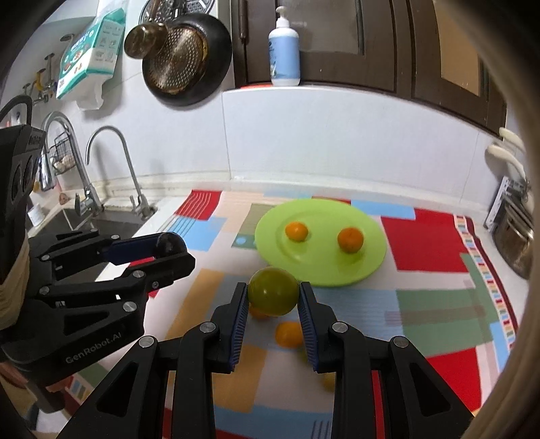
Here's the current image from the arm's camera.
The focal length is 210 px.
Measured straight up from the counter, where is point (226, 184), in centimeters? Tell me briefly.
Relative to the counter, the height of point (226, 184) is 3.1 centimetres.

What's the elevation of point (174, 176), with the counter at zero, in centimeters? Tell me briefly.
Measured up from the counter, point (174, 176) is at 5.0 centimetres.

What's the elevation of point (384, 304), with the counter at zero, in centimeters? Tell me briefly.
Point (384, 304) is 0.0 centimetres above the counter.

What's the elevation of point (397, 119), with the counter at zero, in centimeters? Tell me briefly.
Measured up from the counter, point (397, 119) is at 20.3 centimetres.

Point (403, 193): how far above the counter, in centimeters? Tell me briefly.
Relative to the counter, the height of point (403, 193) is 4.5 centimetres.

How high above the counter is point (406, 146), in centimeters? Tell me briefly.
Relative to the counter, the height of point (406, 146) is 14.8 centimetres.

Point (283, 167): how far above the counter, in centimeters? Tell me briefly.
Relative to the counter, the height of point (283, 167) is 7.0 centimetres.

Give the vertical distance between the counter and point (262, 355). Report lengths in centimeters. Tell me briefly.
Relative to the counter, the height of point (262, 355) is 0.0 centimetres.

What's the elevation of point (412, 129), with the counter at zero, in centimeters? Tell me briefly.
Point (412, 129) is 18.8 centimetres above the counter.

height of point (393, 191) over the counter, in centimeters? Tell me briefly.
Measured up from the counter, point (393, 191) is at 4.5 centimetres.

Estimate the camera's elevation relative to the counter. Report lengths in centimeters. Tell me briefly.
The lens's height over the counter is 23.0 centimetres.

